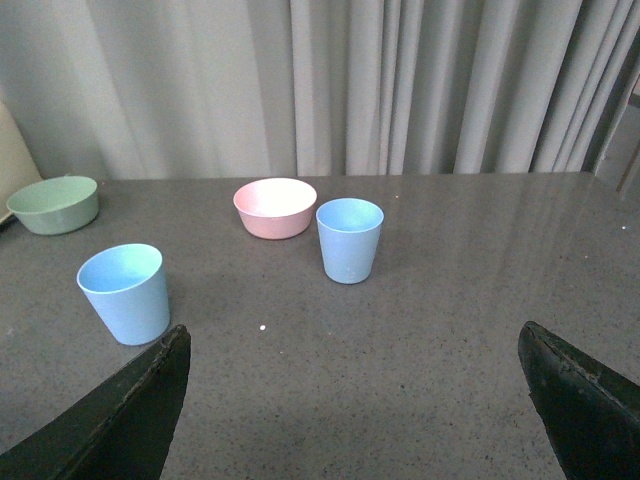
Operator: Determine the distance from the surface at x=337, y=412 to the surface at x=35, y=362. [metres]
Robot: 0.293 metres or so.
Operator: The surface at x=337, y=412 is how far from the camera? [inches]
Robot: It's about 13.1 inches away.
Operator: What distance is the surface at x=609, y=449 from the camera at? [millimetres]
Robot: The camera is 73 millimetres from the surface at x=609, y=449.
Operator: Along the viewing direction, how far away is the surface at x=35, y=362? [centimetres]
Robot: It's roughly 37.9 centimetres from the lens.
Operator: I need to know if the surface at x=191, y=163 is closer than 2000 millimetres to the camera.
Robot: Yes.
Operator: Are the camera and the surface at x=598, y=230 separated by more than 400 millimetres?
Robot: Yes.
